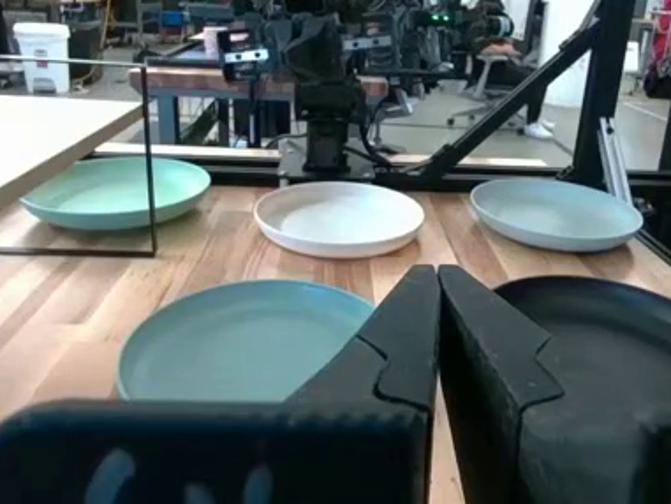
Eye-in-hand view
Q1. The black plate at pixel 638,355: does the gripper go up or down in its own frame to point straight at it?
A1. down

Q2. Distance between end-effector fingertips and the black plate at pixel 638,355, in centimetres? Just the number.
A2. 38.1

